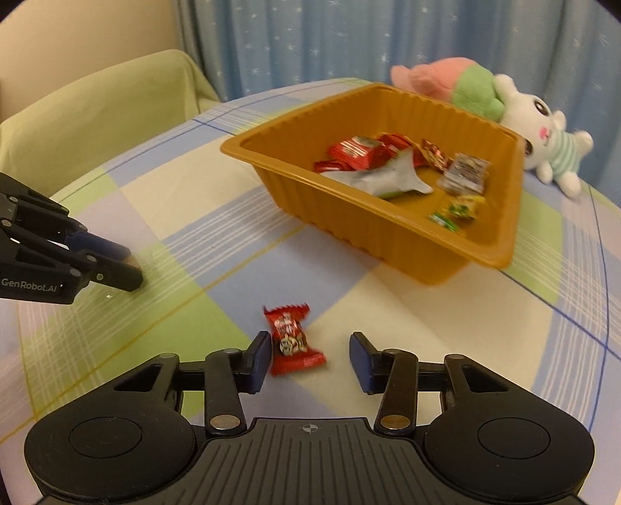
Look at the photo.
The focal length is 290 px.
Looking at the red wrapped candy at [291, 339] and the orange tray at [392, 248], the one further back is the orange tray.
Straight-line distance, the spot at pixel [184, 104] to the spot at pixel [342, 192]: 126.6 centimeters.
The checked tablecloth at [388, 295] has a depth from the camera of 19.4 centimeters.
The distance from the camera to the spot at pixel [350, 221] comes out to 19.1 centimeters.
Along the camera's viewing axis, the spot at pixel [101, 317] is 18.0 centimeters out.
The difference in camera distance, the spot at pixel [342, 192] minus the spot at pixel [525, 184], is -14.2 centimeters.
